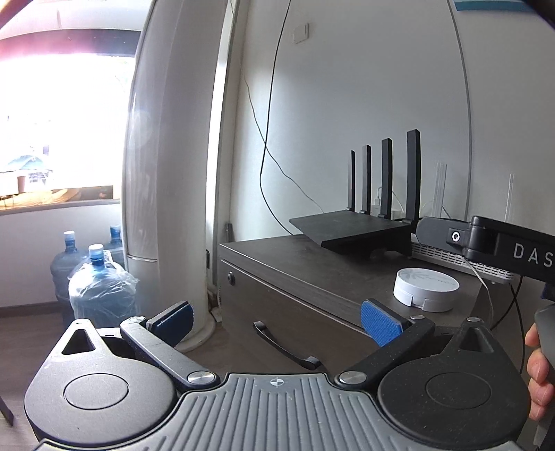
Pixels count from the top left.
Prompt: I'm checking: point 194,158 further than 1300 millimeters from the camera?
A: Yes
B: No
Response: B

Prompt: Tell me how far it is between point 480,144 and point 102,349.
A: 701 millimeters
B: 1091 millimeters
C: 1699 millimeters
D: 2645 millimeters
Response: A

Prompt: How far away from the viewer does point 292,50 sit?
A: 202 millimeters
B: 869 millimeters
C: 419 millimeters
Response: B

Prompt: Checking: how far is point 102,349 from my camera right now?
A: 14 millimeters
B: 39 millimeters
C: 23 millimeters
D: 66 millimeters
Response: D

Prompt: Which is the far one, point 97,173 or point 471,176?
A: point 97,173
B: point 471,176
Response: A

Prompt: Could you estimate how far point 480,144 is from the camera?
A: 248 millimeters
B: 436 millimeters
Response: B

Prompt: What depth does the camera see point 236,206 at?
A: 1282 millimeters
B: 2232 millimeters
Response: A

